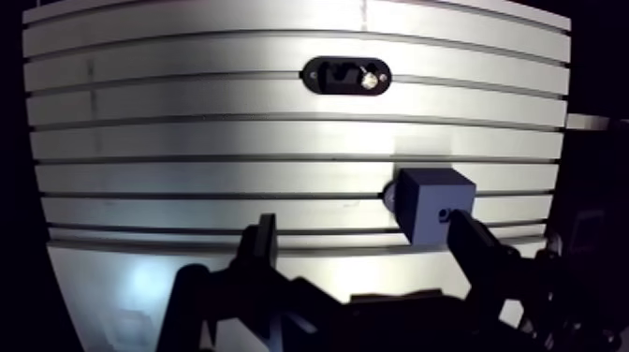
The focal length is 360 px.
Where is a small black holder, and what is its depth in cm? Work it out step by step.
Position in the image: (344, 74)
Edges: (299, 74), (391, 77)
Size in the image = sqrt((391 - 299)**2 + (77 - 74)**2) = 92 px
True size ~ 10.8 cm
Depth = focal length * true size / size in the image = 360 * 10.8 / 92 = 42.3 cm
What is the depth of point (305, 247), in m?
0.475
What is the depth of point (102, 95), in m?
0.401
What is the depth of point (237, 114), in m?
0.421
